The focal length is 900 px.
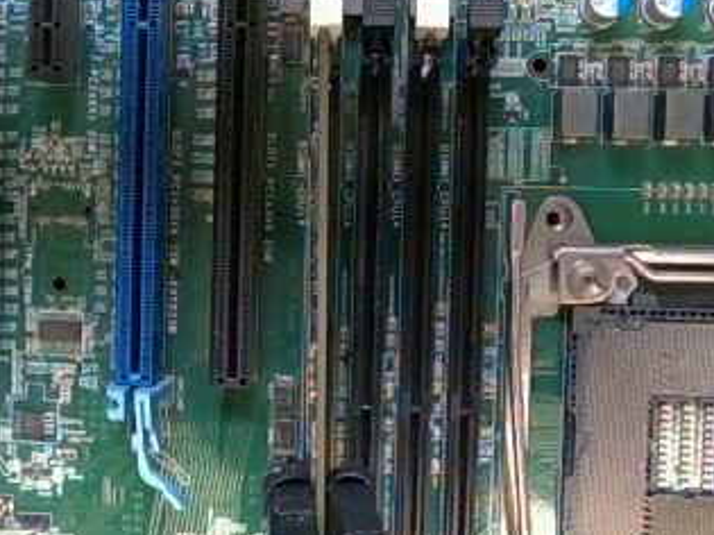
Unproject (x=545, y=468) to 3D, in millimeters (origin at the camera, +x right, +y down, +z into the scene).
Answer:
(39, 42, 196)

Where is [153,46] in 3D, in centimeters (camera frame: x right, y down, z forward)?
(-4.3, -4.6, 18.3)

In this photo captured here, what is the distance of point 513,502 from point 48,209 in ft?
0.390

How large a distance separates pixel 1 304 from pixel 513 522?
0.121 meters

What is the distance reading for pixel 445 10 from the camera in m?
0.174

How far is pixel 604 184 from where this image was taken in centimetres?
19.5

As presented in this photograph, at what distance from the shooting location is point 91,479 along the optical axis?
0.194m

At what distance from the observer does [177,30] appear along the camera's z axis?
19.1 centimetres

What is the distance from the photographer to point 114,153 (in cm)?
19.2

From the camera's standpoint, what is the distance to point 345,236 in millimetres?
192

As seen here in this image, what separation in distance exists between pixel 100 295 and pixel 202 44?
2.35 inches

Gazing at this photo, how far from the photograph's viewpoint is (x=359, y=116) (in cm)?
18.9

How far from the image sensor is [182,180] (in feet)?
0.629

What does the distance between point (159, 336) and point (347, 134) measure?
0.059 meters

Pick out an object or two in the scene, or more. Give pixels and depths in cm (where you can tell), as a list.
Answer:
- ram (320, 261)
- empty processor socket (701, 445): 19.7 cm
